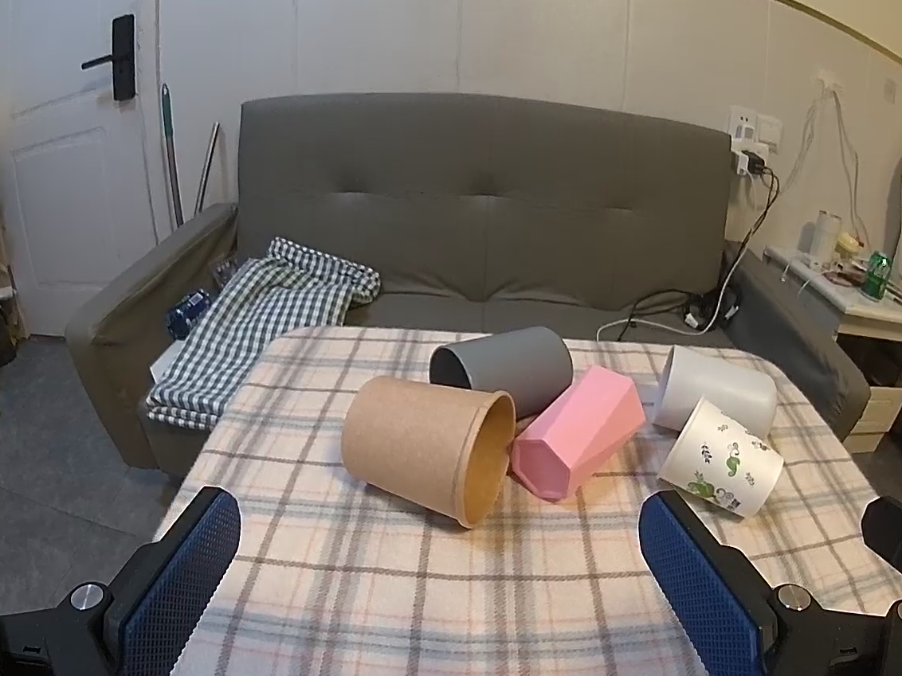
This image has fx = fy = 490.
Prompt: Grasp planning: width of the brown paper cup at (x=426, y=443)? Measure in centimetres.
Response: A grasp on the brown paper cup at (x=426, y=443) requires a jaw opening of about 7.2 cm.

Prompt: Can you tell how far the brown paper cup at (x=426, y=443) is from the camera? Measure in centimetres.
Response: Relative to the camera, the brown paper cup at (x=426, y=443) sits at a depth of 27.3 cm.

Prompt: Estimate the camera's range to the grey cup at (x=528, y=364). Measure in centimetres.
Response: Seen from the camera, the grey cup at (x=528, y=364) lies at a depth of 37.1 cm.

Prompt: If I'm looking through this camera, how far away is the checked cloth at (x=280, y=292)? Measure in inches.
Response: The estimated depth of the checked cloth at (x=280, y=292) from the camera is 36.6 in.

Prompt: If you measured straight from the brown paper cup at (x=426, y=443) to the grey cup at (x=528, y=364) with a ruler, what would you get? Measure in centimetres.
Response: Measured in 3D, the distance from the brown paper cup at (x=426, y=443) to the grey cup at (x=528, y=364) is 13.1 cm.

